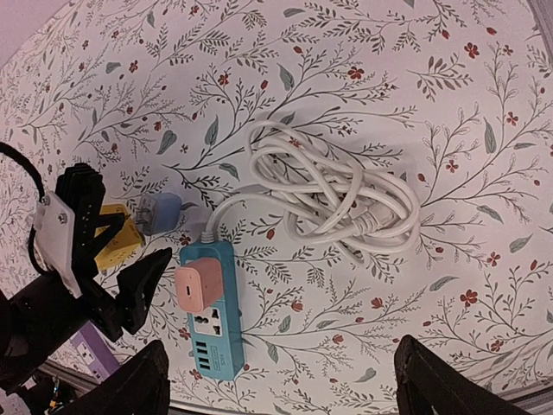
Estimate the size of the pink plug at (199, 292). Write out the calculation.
Physical size ~ 4.5 cm
Endpoints: (196, 260), (202, 311)
Size in pixels = sqrt((202 - 196)**2 + (311 - 260)**2) = 51 px
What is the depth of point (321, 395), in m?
0.294
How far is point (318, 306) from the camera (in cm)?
28.7
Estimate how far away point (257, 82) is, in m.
0.285
